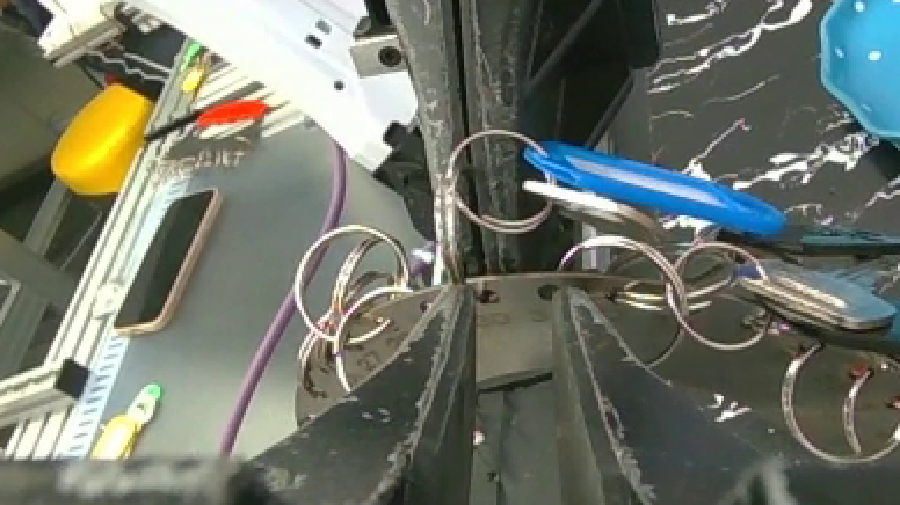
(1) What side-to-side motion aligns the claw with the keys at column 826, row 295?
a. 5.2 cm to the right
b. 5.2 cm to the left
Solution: a.
